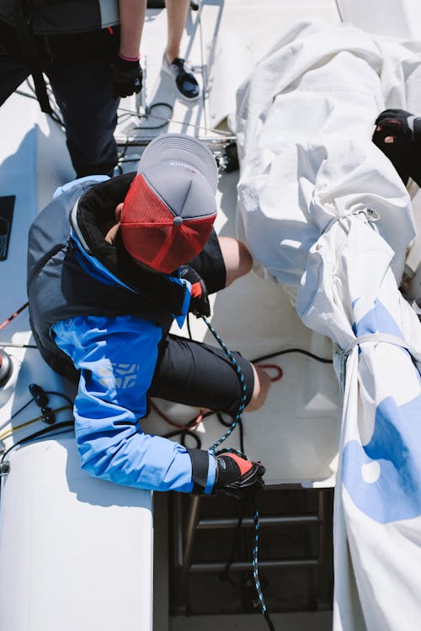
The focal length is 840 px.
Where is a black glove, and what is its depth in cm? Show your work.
Location: (196, 291)
Endpoints: (188, 265), (204, 315)
Apparent size = √((204 − 188)² + (315 − 265)²) = 52 px
Actual size ≈ 12.5 cm
Depth = focal length × actual size / apparent size = 840 × 12.5 / 52 = 201.9 cm
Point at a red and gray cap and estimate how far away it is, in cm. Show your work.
Location: (171, 203)
Endpoints: (154, 268), (186, 135)
Apparent size = √((186 − 154)² + (268 − 135)²) = 137 px
Actual size ≈ 26.6 cm
Depth = focal length × actual size / apparent size = 840 × 26.6 / 137 = 163.1 cm
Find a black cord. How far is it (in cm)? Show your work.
Location: (292, 351)
Endpoints: (251, 359), (332, 360)
Apparent size = √((332 − 251)² + (360 − 359)²) = 81 px
Actual size ≈ 20.3 cm
Depth = focal length × actual size / apparent size = 840 × 20.3 / 81 = 210.5 cm
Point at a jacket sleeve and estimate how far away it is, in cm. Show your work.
Location: (121, 405)
Endpoints: (87, 317), (153, 489)
Apparent size = √((153 − 87)² + (489 − 317)²) = 184 px
Actual size ≈ 37.9 cm
Depth = focal length × actual size / apparent size = 840 × 37.9 / 184 = 173.0 cm
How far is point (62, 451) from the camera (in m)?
1.791
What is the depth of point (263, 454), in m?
2.032
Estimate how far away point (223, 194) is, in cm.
240.0
